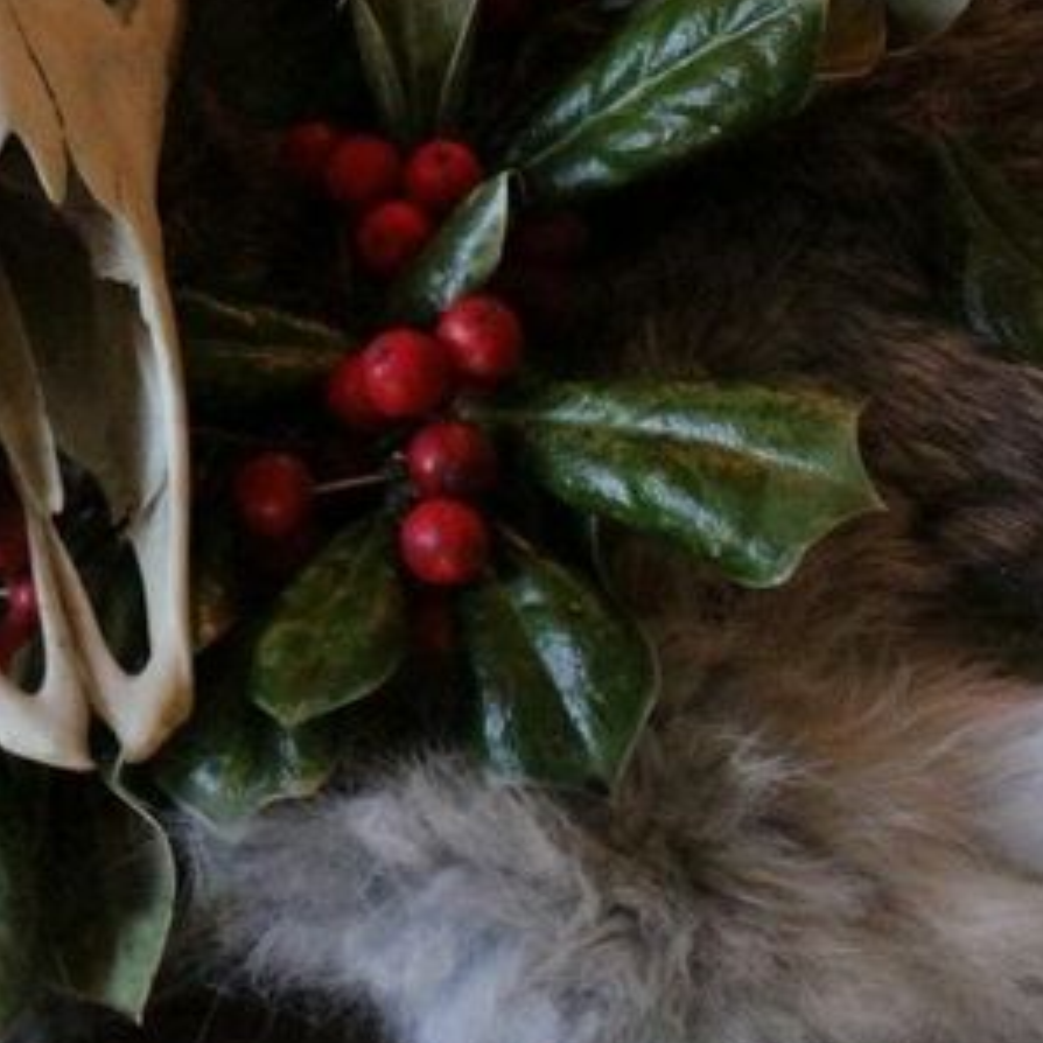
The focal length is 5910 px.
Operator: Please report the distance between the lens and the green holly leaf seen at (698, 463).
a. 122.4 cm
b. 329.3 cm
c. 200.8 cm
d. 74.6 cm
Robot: d. 74.6 cm
